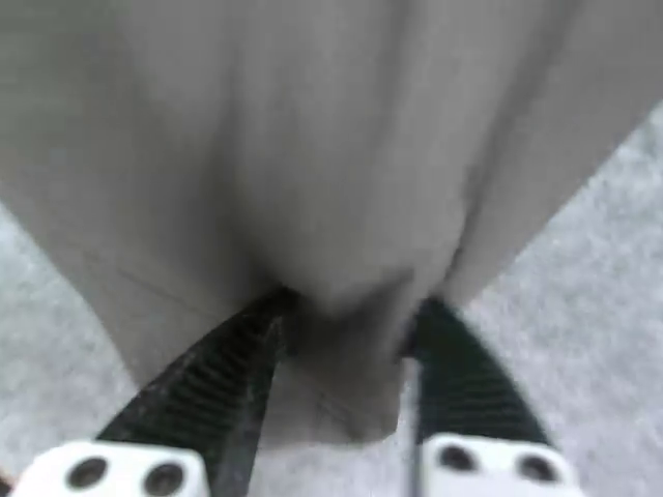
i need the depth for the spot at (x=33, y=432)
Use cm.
17.2 centimeters.
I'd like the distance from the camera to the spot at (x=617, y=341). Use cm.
Roughly 13.8 centimeters from the viewpoint.
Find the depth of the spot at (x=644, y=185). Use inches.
It's roughly 4.5 inches from the lens.
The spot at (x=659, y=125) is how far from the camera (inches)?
Roughly 4.2 inches from the viewpoint.
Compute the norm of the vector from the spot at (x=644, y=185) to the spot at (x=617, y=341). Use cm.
roughly 5.0 centimeters
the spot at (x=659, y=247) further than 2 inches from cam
yes
